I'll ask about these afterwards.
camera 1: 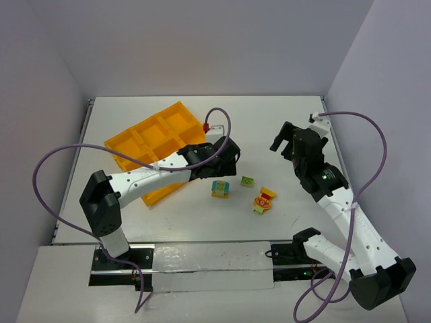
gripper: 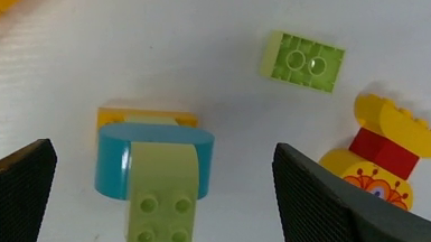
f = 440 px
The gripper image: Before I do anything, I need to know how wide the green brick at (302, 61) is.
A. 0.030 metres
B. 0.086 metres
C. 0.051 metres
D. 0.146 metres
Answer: A. 0.030 metres
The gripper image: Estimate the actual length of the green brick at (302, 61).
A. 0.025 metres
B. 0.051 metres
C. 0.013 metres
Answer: B. 0.051 metres
